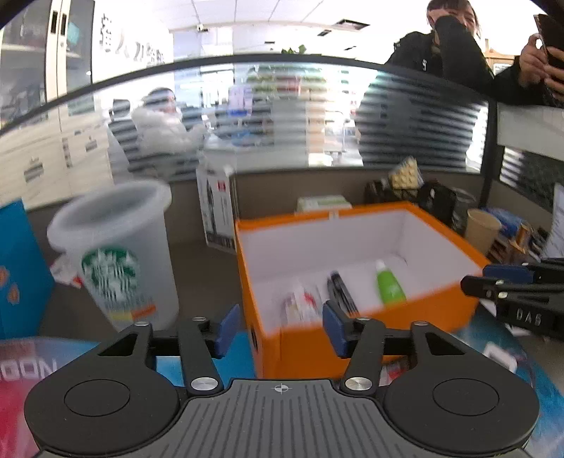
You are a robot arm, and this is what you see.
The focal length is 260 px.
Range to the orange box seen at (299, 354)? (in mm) 213 millimeters
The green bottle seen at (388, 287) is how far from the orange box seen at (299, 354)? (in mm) 204 millimeters
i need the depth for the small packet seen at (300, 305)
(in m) 0.295 meters
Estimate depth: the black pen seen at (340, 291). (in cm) 37.1 centimeters
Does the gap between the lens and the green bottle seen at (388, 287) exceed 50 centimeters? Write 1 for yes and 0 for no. 0
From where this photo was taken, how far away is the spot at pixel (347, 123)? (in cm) 46.3 centimeters
